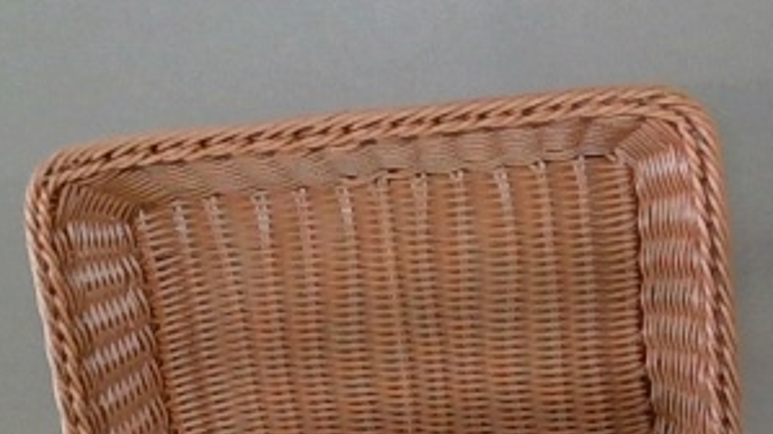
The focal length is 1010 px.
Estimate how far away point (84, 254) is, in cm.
51.4
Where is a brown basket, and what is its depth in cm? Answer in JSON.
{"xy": [407, 342], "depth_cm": 56.0}
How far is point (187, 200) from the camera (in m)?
0.545
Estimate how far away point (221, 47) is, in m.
0.536
